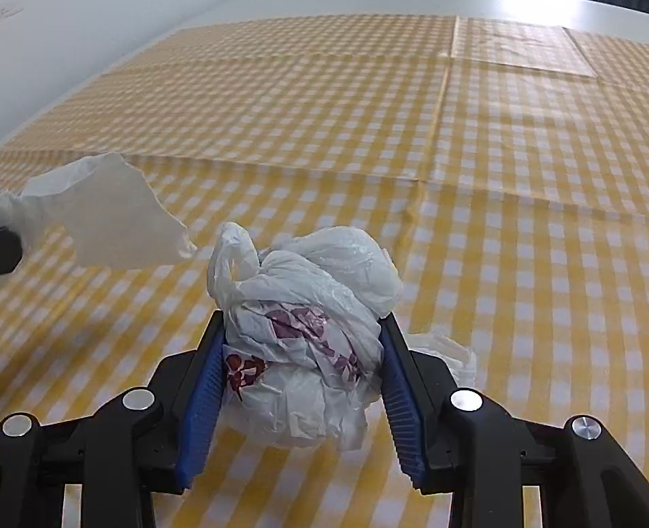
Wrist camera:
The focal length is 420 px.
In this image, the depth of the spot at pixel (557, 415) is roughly 160 millimetres.
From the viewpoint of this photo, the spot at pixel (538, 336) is 190 millimetres away.
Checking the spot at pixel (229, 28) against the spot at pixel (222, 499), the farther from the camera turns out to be the spot at pixel (229, 28).
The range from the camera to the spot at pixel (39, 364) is 207 millimetres.
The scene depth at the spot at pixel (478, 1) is 699 millimetres.
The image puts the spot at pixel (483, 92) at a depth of 383 millimetres.
